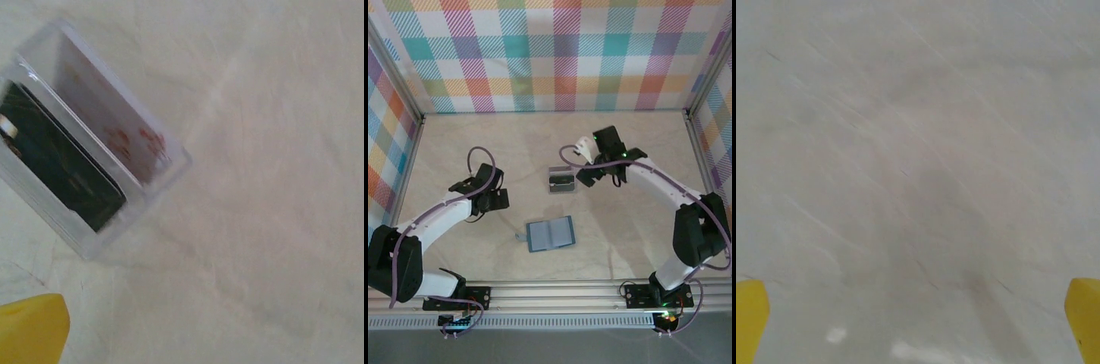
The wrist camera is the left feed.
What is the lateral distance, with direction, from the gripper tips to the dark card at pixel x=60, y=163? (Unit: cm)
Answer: 9.0 to the left
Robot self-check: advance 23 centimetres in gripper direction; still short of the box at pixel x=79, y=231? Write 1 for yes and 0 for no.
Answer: 0
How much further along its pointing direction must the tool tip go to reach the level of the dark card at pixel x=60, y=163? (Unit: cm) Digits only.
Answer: 9.2
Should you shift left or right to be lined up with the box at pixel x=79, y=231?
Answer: left
